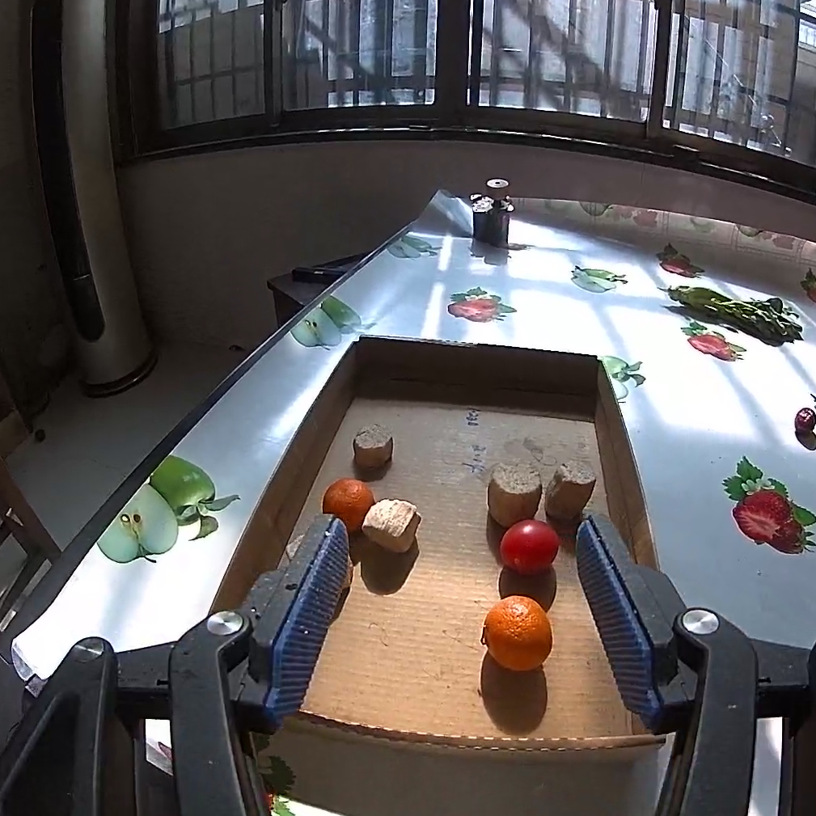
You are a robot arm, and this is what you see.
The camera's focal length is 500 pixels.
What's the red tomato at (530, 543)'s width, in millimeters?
Around 30 millimeters, I'd say.

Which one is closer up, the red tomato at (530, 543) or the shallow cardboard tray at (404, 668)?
The shallow cardboard tray is closer to the camera.

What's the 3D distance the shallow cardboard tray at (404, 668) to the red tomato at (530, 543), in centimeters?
approx 8.9 centimeters

